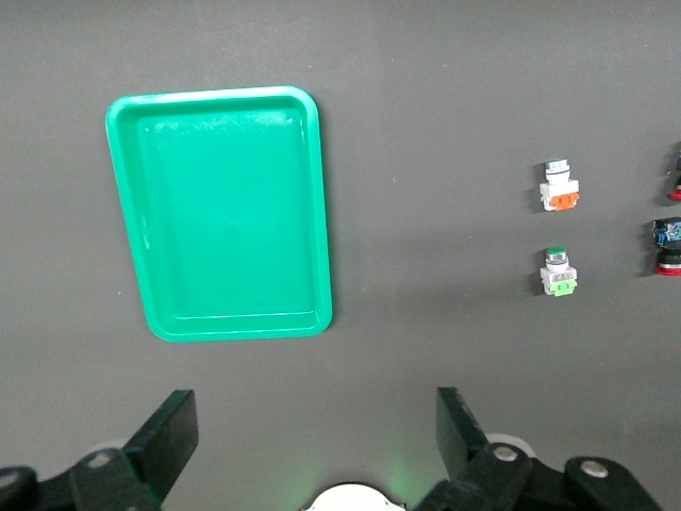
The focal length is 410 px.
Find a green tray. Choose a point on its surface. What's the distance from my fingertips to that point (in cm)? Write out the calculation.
Where the fingertips would meet: at (317, 416), depth ~ 16.4 cm
Green tray: at (225, 213), depth ~ 56.5 cm
Ahead = object depth - fingertip depth = 56.5 - 16.4 = 40.1 cm
Right of the fingertips ~ -15.2 cm
Down from the fingertips ~ -12.6 cm
Straight-line distance = sqrt(ahead**2 + right**2 + down**2) = sqrt(40.1**2 + (-15.2)**2 + (-12.6)**2) = 44.7 cm
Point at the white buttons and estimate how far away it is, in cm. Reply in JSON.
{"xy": [559, 273], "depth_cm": 55.8}
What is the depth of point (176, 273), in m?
0.590
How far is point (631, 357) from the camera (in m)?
0.619
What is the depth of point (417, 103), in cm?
52.1
